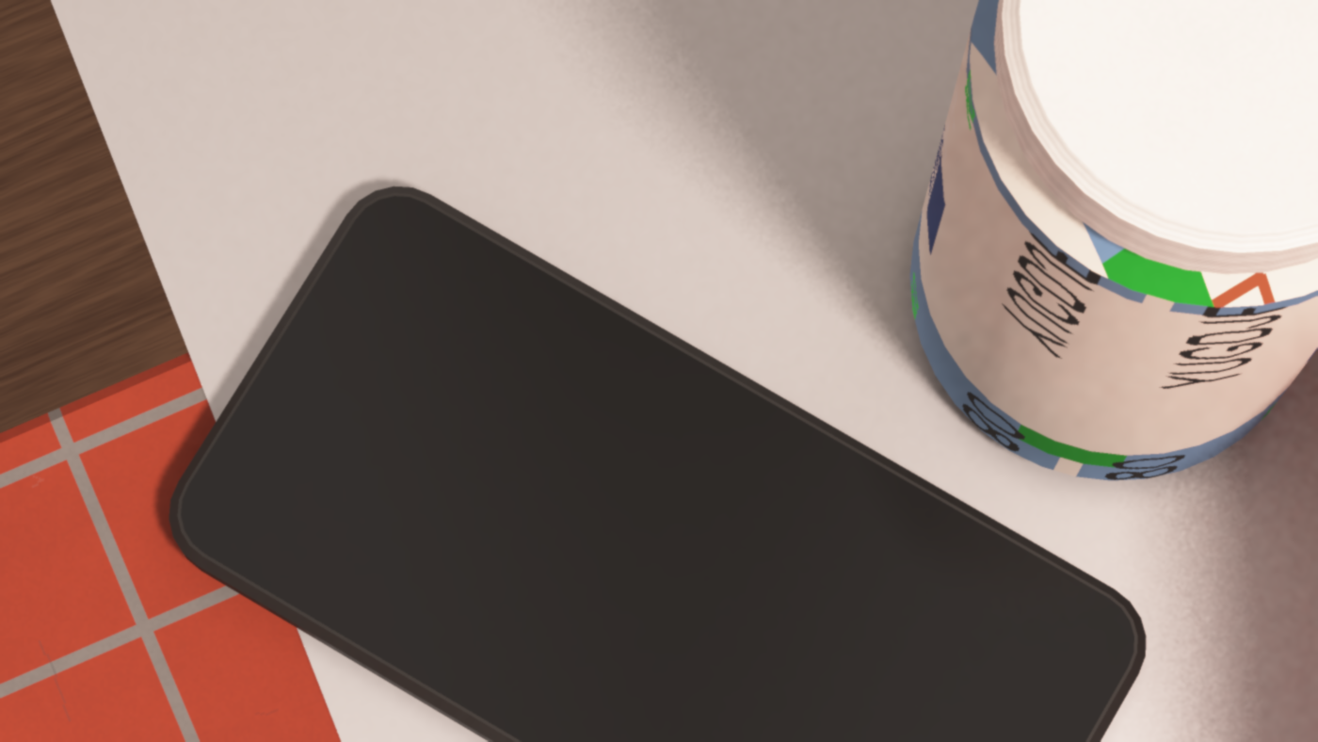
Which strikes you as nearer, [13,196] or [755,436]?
[755,436]

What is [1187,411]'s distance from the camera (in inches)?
21.64

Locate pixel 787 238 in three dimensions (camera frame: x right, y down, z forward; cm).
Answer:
(2.0, -2.1, 61.3)

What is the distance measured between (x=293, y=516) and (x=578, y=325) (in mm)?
53

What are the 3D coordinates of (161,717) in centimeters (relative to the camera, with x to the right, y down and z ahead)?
(-7.6, 5.3, 59.7)

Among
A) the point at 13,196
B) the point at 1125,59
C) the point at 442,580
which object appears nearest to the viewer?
the point at 1125,59

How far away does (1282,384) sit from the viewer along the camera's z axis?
22.14 inches

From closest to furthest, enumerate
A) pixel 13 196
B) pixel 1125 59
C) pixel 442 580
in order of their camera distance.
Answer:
1. pixel 1125 59
2. pixel 442 580
3. pixel 13 196

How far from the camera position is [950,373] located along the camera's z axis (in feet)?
1.938

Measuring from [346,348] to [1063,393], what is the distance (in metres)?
0.117

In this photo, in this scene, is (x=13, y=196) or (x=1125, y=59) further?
(x=13, y=196)

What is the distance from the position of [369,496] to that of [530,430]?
2.7 cm

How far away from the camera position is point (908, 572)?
59.3 cm

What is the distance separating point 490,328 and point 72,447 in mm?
68

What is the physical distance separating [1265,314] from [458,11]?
0.575 feet

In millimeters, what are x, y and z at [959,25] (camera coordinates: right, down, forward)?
(48, -55, 621)

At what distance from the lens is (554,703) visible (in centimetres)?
58.9

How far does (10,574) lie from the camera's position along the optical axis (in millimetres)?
601

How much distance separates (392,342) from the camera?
0.601 metres

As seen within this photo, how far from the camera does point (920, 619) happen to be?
592 mm

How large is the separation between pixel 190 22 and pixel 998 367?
0.148 m

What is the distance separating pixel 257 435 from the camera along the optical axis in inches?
23.52
